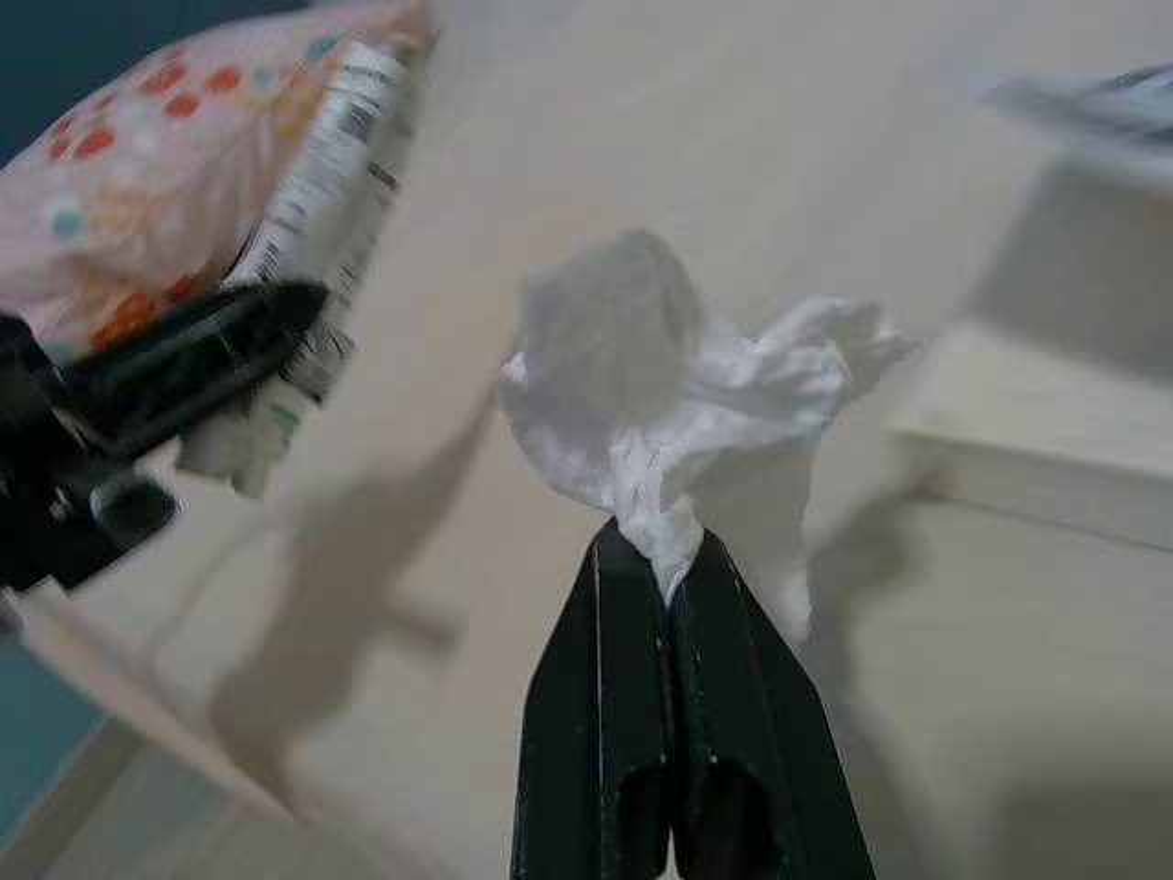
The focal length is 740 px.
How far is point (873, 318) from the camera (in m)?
0.110
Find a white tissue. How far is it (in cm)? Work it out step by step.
Position in the image: (636, 398)
Opposite edges: (573, 259), (774, 455)
Size in pixels = sqrt((774 - 573)**2 + (455 - 259)**2) = 281 px
Real size ~ 3.9 cm
Depth = focal length * real size / size in pixels = 740 * 3.9 / 281 = 10.3 cm
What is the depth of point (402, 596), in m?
0.243
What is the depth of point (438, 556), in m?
0.242
